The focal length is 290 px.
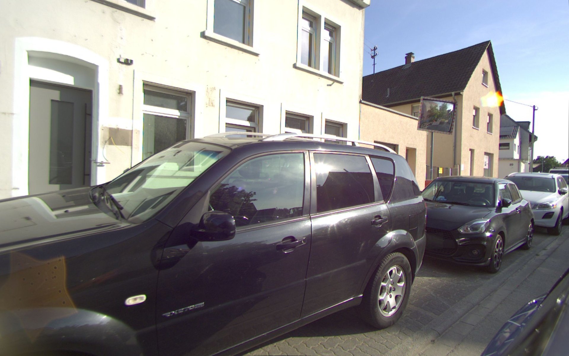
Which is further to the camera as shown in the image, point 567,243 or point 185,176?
point 567,243

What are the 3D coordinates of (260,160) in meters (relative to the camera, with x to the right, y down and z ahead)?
(-0.14, -0.09, 2.02)

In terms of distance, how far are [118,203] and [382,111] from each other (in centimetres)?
1169

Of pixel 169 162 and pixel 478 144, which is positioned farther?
pixel 478 144

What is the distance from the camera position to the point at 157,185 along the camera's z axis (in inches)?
75.3

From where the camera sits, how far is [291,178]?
7.18 feet

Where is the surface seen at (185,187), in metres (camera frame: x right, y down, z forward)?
(-0.55, 0.07, 1.70)

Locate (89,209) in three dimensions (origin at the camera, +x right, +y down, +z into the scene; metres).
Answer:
(-1.21, 0.21, 1.87)

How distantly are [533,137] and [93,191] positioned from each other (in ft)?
171

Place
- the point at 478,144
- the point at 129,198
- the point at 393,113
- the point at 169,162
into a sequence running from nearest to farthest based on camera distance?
the point at 129,198 < the point at 169,162 < the point at 393,113 < the point at 478,144

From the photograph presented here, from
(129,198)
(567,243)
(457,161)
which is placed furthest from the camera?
(457,161)

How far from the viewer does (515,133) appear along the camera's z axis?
31604 mm

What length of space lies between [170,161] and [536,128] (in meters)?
46.6

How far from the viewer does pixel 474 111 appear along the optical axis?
60.5 feet

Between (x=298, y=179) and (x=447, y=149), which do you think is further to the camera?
(x=447, y=149)

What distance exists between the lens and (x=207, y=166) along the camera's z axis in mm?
1858

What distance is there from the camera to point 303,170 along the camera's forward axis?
2.27 metres

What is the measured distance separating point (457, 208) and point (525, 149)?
140ft

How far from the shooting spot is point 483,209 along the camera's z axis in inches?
190

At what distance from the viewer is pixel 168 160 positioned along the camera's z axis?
243 centimetres

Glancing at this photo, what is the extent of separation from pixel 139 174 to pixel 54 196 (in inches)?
26.2

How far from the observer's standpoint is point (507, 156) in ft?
103

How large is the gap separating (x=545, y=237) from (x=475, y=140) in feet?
43.0
